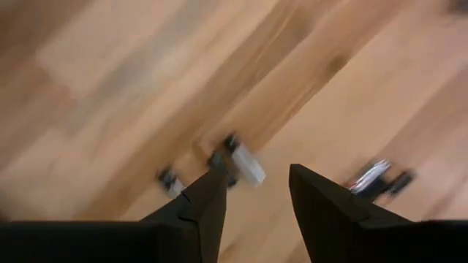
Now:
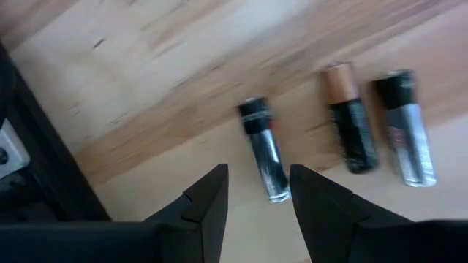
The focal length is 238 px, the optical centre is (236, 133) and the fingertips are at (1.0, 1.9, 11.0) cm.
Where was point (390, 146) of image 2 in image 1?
[239, 170]
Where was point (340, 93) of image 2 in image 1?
[206, 153]
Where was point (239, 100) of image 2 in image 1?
[155, 172]
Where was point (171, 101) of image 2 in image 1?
[116, 182]
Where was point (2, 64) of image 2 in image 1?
out of view
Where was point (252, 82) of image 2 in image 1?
[159, 158]
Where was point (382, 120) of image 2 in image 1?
[231, 159]
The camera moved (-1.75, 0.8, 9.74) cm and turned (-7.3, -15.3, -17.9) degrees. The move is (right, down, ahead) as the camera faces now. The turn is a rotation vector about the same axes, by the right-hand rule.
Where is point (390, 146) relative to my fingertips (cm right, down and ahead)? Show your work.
In image 1: (239, 170)
Lens distortion: small
With the camera's turn undone = (239, 170) rotated by (7.3, 15.3, 17.9) degrees = (296, 150)
Shift in x = 296 - 390 = -94 px
Pixels from centre = 296 - 236 = 60 px
Depth = (focal length * move right - pixels from centre * move ahead) / shift = (238 * (-1.75) - 60 * 9.74) / (-94) = (-416.5 - 584.4) / (-94) = -1000.9 / (-94) = 10.6 cm
Right of the camera = (x - centre x) * depth / focal length = (390 - 236) * 10.6 / 238 = 6.9 cm
Down from the camera = (y - centre y) * depth / focal length = (146 - 133) * 10.6 / 238 = 0.6 cm
From the fingertips = (right, down, depth) - fingertips = (6.9, 0.6, 10.6) - (1.0, 1.9, 11.0) = (5.9, -1.3, -0.4) cm
Between the fingers? no
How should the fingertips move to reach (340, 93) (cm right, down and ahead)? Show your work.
In image 1: (206, 153)
Lens distortion: small
With the camera's turn undone = (206, 153) rotated by (7.3, 15.3, 17.9) degrees = (269, 123)
Shift in x = 269 - 340 = -71 px
Pixels from centre = 269 - 236 = 33 px
Depth = (focal length * move right - pixels from centre * move ahead) / shift = (238 * (-1.75) - 33 * 9.74) / (-71) = (-416.5 - 321.42) / (-71) = -737.92 / (-71) = 10.4 cm
Right of the camera = (x - centre x) * depth / focal length = (340 - 236) * 10.4 / 238 = 4.5 cm
Down from the camera = (y - centre y) * depth / focal length = (93 - 133) * 10.4 / 238 = -1.7 cm
From the fingertips = (right, down, depth) - fingertips = (4.5, -1.7, 10.4) - (1.0, 1.9, 11.0) = (3.5, -3.6, -0.6) cm
Between the fingers? no
